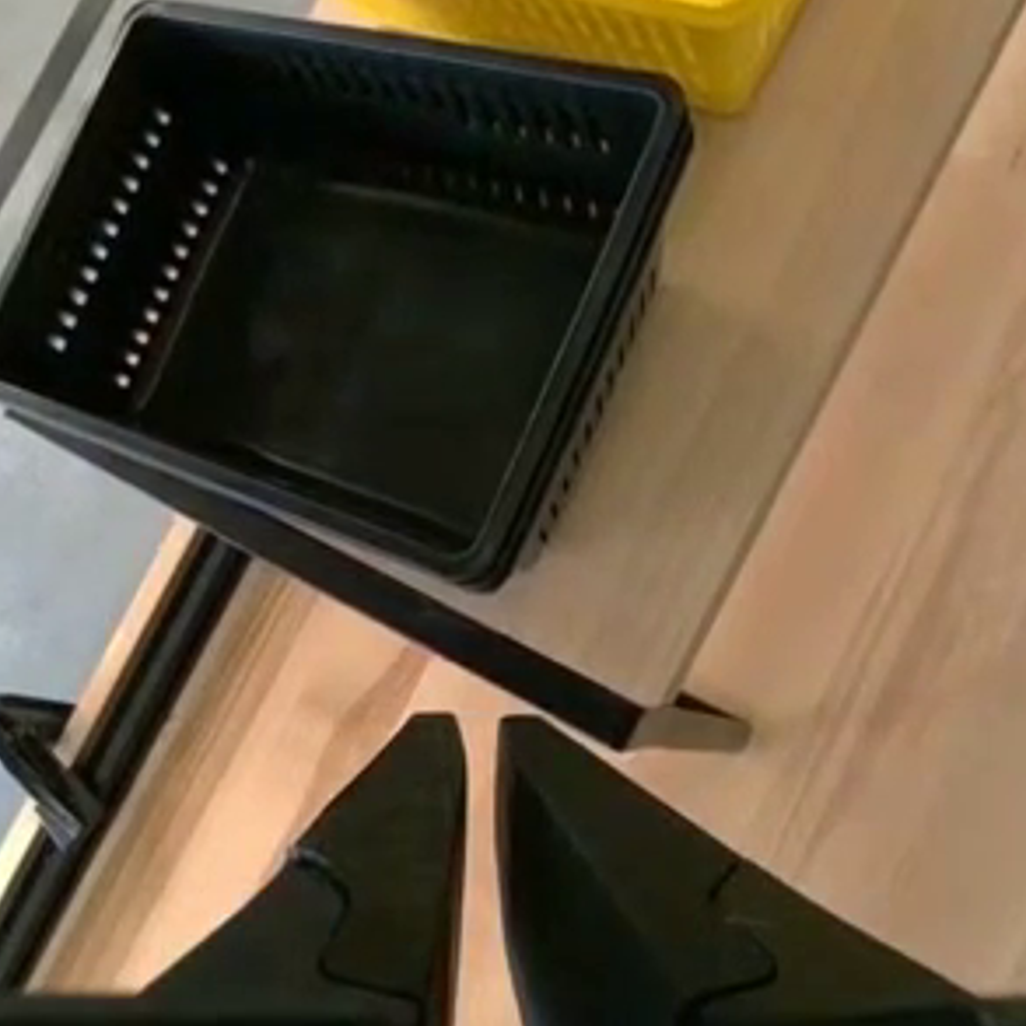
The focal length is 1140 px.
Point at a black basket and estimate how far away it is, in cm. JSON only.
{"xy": [334, 278], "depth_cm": 33.9}
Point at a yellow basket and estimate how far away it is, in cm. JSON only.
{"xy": [653, 1], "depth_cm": 26.1}
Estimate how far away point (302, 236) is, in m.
0.344
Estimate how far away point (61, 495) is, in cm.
166.4
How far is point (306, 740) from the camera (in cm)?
47.0
